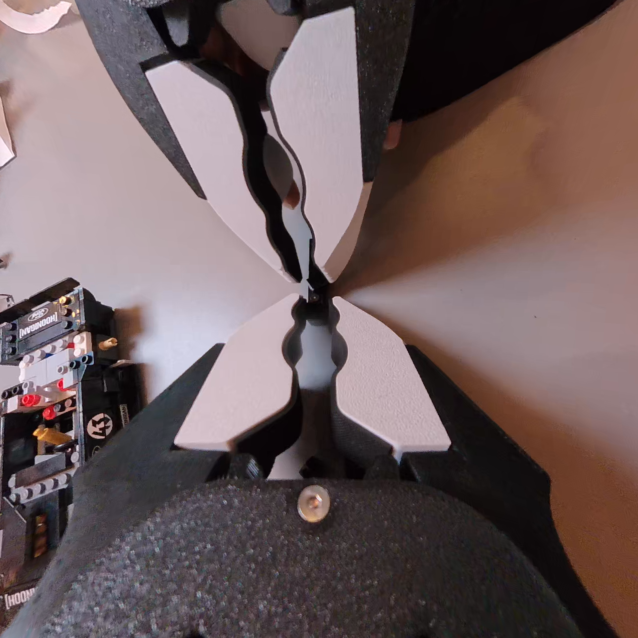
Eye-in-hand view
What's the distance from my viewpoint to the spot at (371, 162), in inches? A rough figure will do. About 3 inches
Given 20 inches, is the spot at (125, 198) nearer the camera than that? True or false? True
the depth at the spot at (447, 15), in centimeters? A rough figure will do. About 15 centimeters
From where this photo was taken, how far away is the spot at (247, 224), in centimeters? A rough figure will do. About 11 centimeters
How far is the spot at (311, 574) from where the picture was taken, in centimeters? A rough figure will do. About 4 centimeters
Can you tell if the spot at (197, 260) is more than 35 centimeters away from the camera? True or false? False
